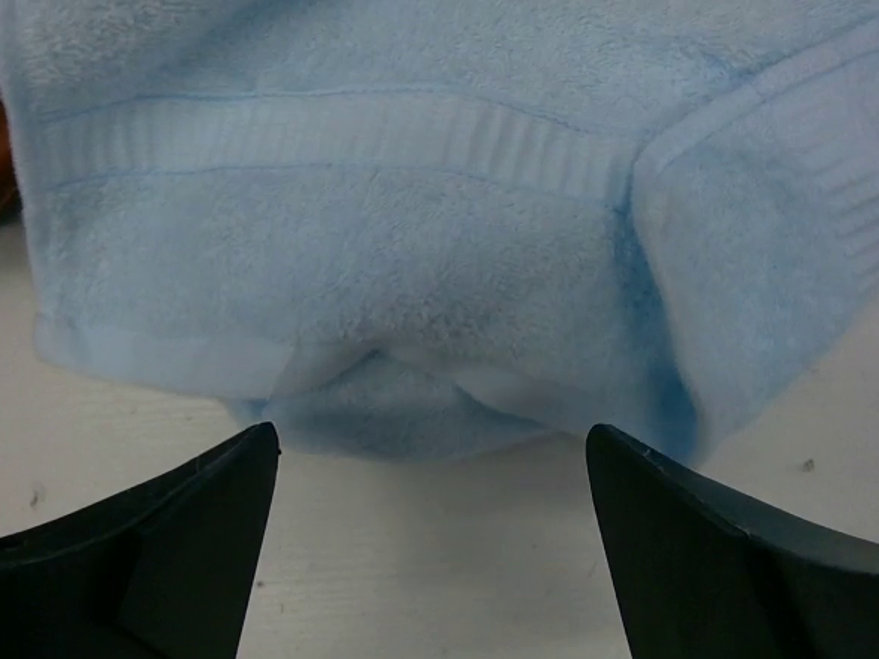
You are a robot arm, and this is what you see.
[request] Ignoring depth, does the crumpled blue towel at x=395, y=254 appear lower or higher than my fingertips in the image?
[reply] higher
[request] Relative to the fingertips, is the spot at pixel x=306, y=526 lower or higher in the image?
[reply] lower
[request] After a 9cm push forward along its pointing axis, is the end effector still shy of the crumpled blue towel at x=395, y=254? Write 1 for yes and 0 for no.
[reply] 0
